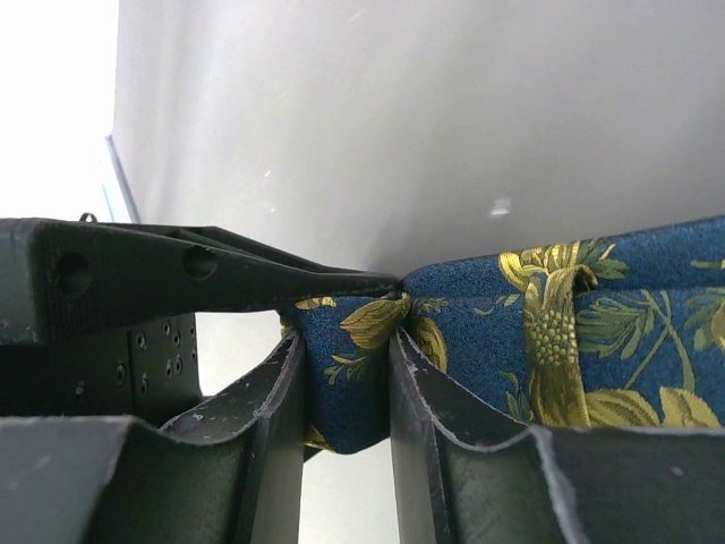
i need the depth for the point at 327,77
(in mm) 195
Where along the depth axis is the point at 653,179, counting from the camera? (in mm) 99
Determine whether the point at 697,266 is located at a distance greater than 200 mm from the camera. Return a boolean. false
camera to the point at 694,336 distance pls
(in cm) 8.5
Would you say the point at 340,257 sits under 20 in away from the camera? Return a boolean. true
